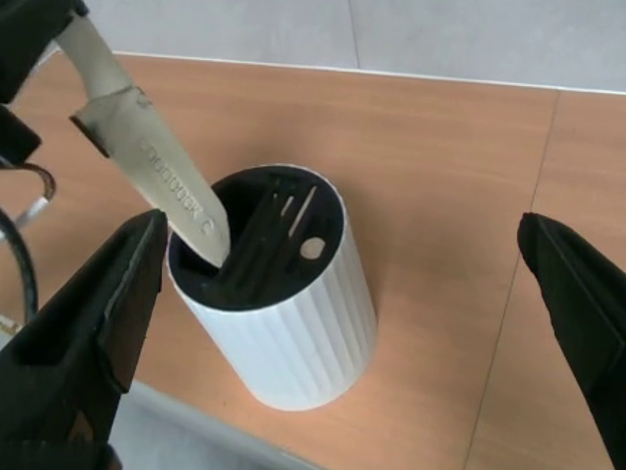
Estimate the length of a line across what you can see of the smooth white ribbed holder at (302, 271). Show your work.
Physical size: about 13.9 cm
Edges: (212, 337), (351, 236)
Apparent size = sqrt((351 - 212)^2 + (337 - 236)^2) = 172 px
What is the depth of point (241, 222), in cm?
41.4
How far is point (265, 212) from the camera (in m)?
0.400
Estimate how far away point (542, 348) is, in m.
0.472
